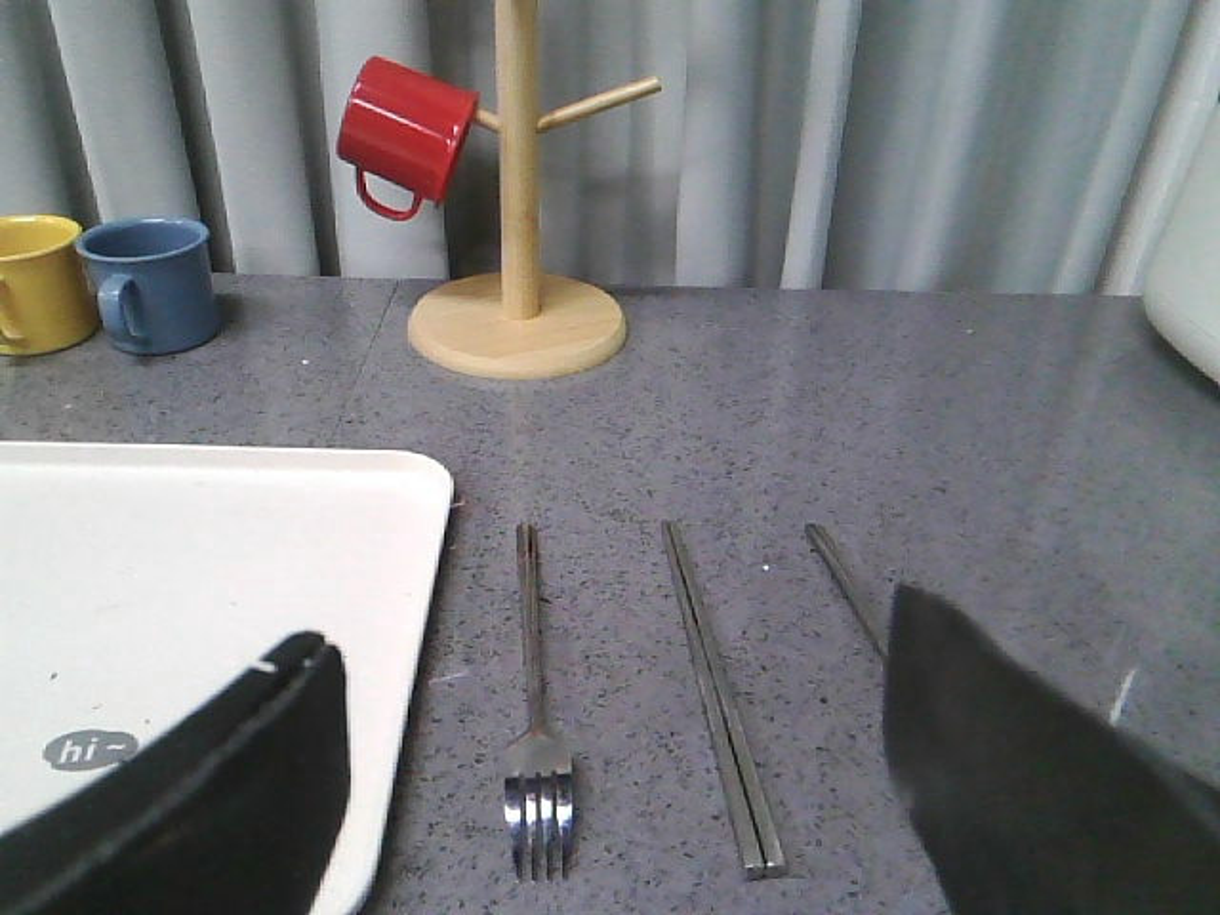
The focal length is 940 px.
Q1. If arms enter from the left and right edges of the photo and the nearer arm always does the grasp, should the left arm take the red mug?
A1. yes

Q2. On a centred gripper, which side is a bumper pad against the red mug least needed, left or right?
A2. right

